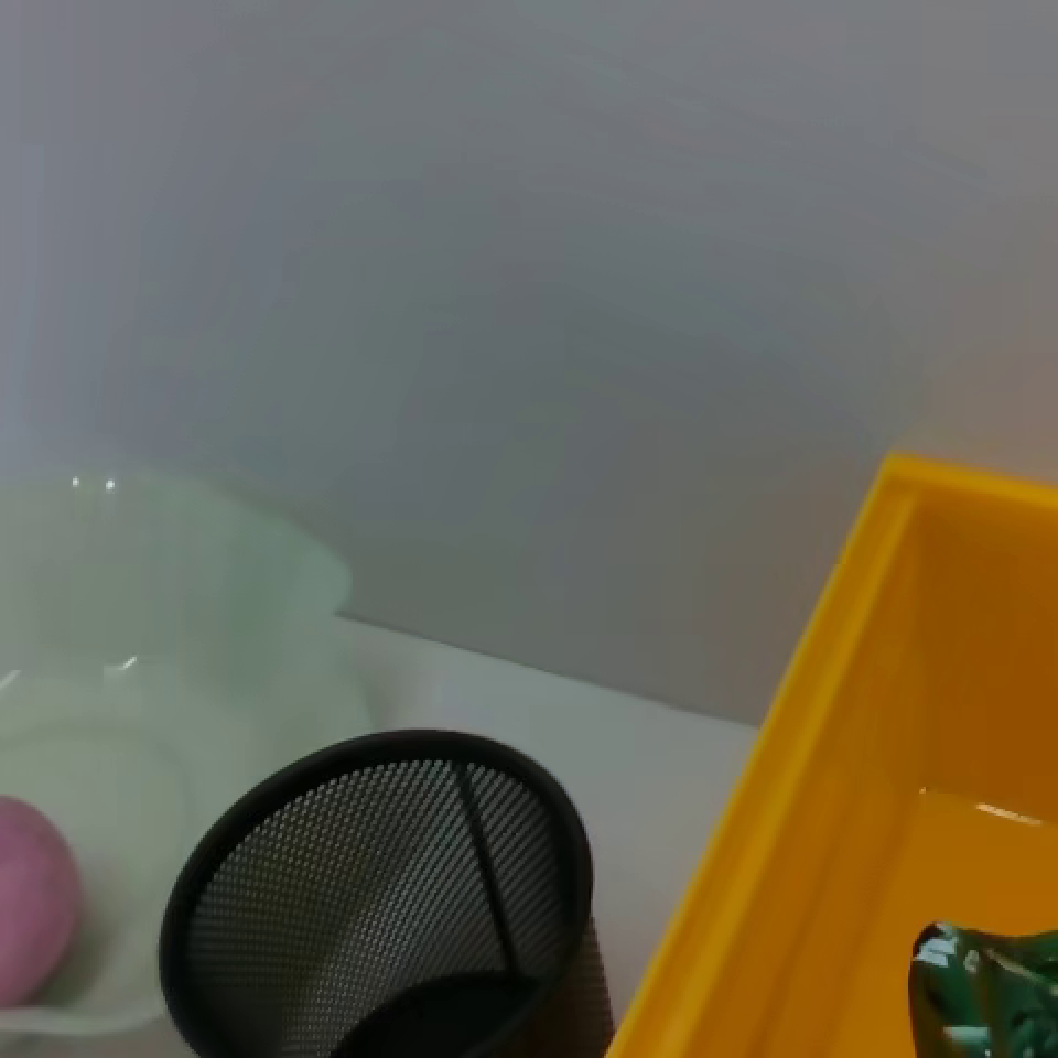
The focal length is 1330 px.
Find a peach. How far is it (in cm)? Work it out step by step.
Position in the image: (36, 893)
Edges: (40, 814), (40, 984)
Span in the image = 984 - 814 = 170 px
Real span ≈ 4.2 cm
Depth = focal length × real span / span in the image = 1330 × 4.2 / 170 = 32.9 cm
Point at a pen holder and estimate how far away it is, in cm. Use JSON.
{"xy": [389, 882], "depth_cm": 30.4}
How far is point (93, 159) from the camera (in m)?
0.360
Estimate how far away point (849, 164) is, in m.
0.275
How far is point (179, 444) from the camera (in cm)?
43.2
